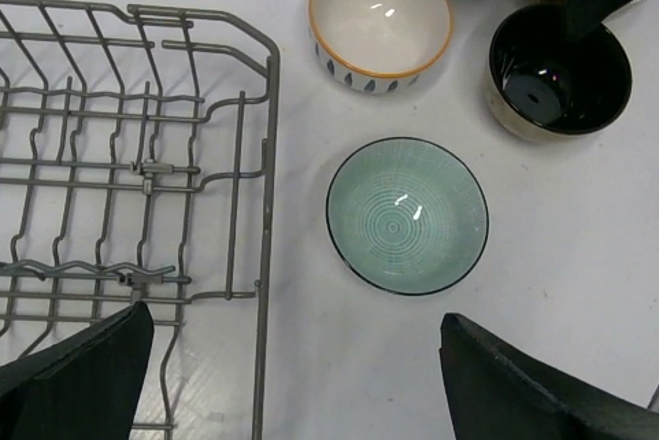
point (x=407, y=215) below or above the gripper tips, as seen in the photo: above
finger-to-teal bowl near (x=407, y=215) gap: 0.271 m
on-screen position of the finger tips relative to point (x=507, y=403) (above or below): above
